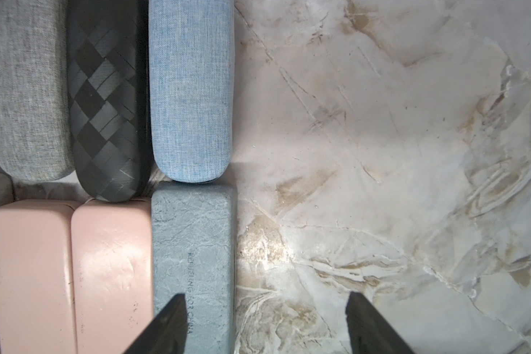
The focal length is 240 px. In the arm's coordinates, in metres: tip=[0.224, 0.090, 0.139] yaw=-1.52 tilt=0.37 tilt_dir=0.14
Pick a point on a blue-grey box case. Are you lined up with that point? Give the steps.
Blue-grey box case: at (193, 252)
Spot straight below the gripper: (275, 213)
Gap right in the picture ≈ -0.064 m
Gap up in the picture ≈ -0.022 m
Picture right, in the arm's axes = (cos(yaw), sin(yaw)) = (cos(-1.52), sin(-1.52)) = (0.051, -0.999)
Picture up, in the arm's axes = (-sin(yaw), cos(yaw)) = (0.999, 0.051)
Move = gap right × picture right + gap up × picture up = -0.064 × (0.051, -0.999) + (-0.022) × (0.999, 0.051) = (-0.025, 0.063) m
New position = tip + move = (0.224, 0.090) + (-0.025, 0.063) = (0.199, 0.153) m
Length of the move = √((-0.025)² + 0.063²) = 0.068 m
Lined up (within 0.02 m)? 0.068 ≥ 0.02, so no
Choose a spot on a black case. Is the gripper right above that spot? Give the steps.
Black case: at (106, 83)
Spot straight below the gripper: (275, 213)
Gap right in the picture ≈ -0.120 m
Gap up in the picture ≈ 0.098 m
Picture right, in the arm's axes = (cos(yaw), sin(yaw)) = (cos(-1.52), sin(-1.52)) = (0.051, -0.999)
Picture up, in the arm's axes = (-sin(yaw), cos(yaw)) = (0.999, 0.051)
Move = gap right × picture right + gap up × picture up = -0.120 × (0.051, -0.999) + 0.098 × (0.999, 0.051) = (0.092, 0.125) m
New position = tip + move = (0.224, 0.090) + (0.092, 0.125) = (0.316, 0.215) m
Length of the move = √(0.092² + 0.125²) = 0.155 m
Lined up (within 0.02 m)? 0.155 ≥ 0.02, so no
